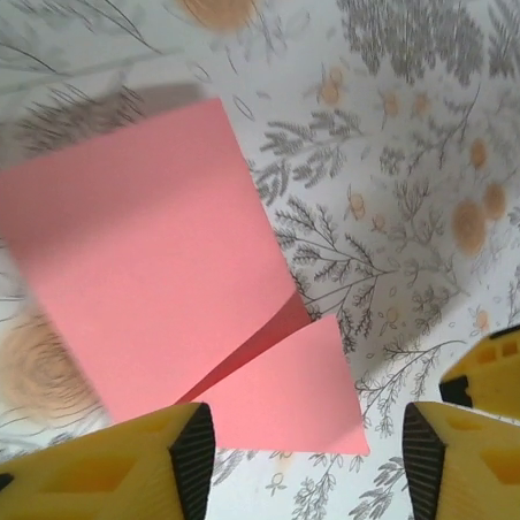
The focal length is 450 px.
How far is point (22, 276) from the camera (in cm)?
15.3
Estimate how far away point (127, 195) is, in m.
0.169
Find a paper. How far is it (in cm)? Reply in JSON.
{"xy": [136, 229], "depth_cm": 17.1}
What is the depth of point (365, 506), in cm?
24.7
